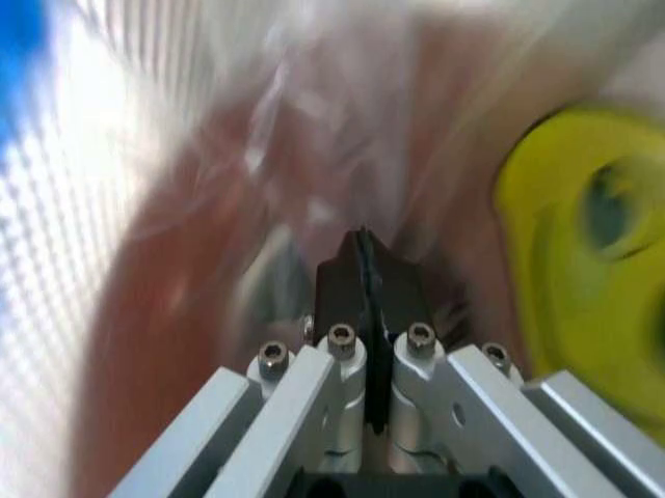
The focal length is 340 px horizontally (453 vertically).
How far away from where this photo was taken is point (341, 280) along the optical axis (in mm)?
117
